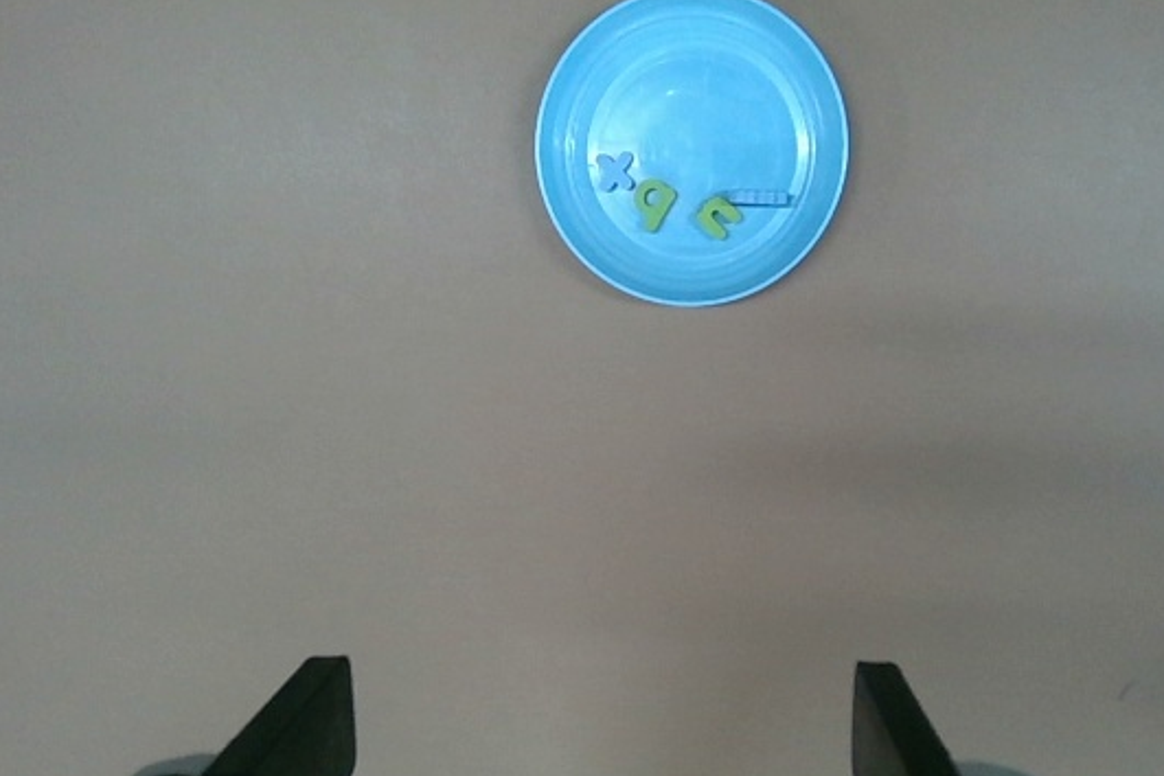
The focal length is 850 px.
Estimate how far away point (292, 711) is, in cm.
12.9
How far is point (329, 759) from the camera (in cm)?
14.2
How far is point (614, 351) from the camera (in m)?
0.592
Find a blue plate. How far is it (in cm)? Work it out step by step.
Pixel: (689, 121)
Opposite edges: (535, 145), (847, 145)
Apparent span = 847 - 535 = 312 px
Physical span ≈ 19.9 cm
Distance = focal length × physical span / apparent span = 850 × 19.9 / 312 = 54.2 cm
